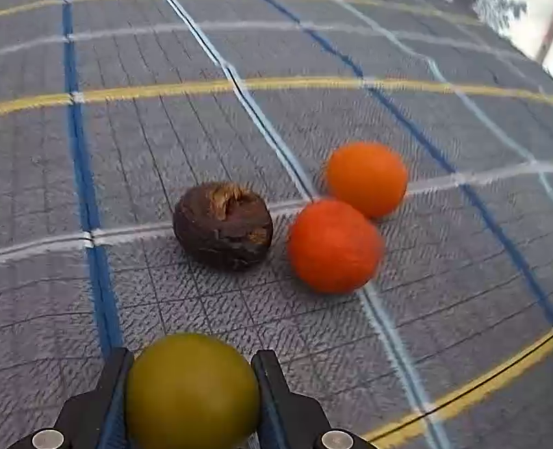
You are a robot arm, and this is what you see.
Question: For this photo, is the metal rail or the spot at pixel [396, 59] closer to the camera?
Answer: metal rail not found

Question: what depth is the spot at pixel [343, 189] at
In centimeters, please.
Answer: 18.6 cm

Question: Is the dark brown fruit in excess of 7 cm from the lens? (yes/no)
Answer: yes

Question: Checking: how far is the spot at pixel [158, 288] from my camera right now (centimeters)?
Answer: 15.1 cm

